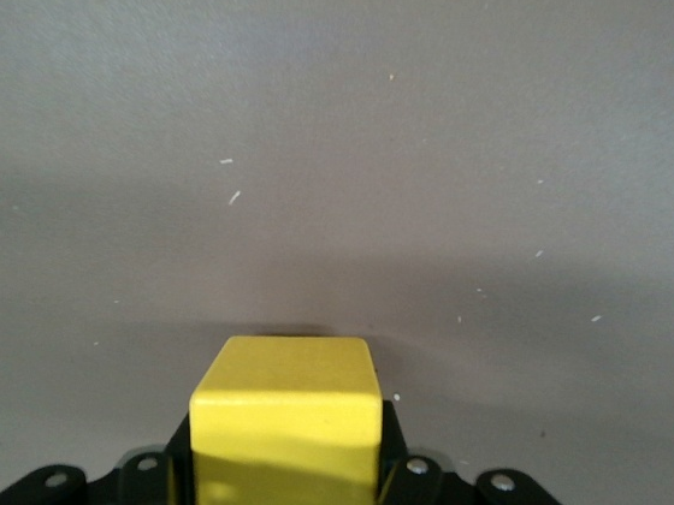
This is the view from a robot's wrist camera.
Is the distance from the camera to the surface at [539, 83] greater than the distance to the surface at [494, 453]?
No.

The surface at [141, 316] closer than 8.4 centimetres to the lens?
No.

Does the surface at [23, 289] lie beyond 30 centimetres of the camera?
No.

What's the distance from my viewpoint to the surface at [190, 42] (cm)? No need to be exact. Write numbers in words.
Seventeen centimetres.

Tell me the distance between the surface at [23, 289] and the surface at [285, 120]. Measure in cm. No need to be exact. Write numbers in words.
Thirteen centimetres.

From this vantage point, how far off is the surface at [285, 120] (cm)? No need to be exact. Write numbers in words.
Seventeen centimetres.

What's the depth of the surface at [211, 461] in this frame (cm)? No need to be exact. Write numbers in words.
Twelve centimetres.

